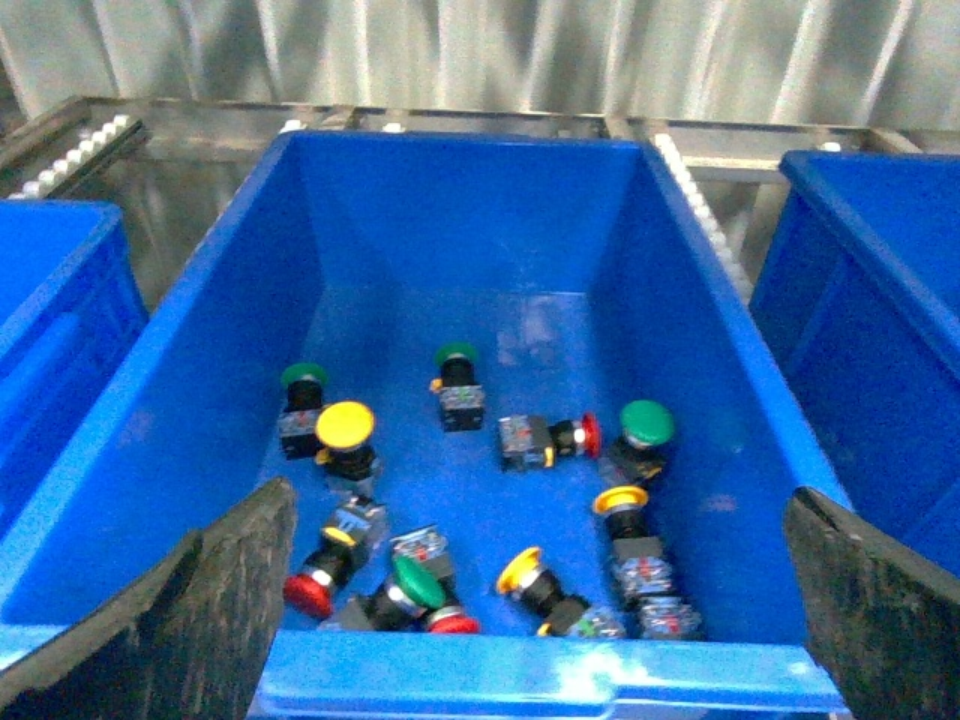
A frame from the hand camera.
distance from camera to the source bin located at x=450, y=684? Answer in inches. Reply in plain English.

Relative to the camera, the source bin located at x=450, y=684 sits at a depth of 7.7 inches.

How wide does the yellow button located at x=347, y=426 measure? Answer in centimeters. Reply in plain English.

Width-wise, the yellow button located at x=347, y=426 comes in at 4.1 centimeters.

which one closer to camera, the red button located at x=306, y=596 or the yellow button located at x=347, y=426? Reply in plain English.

Between the yellow button located at x=347, y=426 and the red button located at x=306, y=596, the nearer to the camera turns out to be the red button.

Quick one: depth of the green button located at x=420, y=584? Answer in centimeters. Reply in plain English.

Measured from the camera, the green button located at x=420, y=584 is 34.1 centimeters away.

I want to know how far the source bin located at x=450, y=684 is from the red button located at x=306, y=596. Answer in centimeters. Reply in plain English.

The source bin located at x=450, y=684 and the red button located at x=306, y=596 sit about 18.0 centimeters from each other.

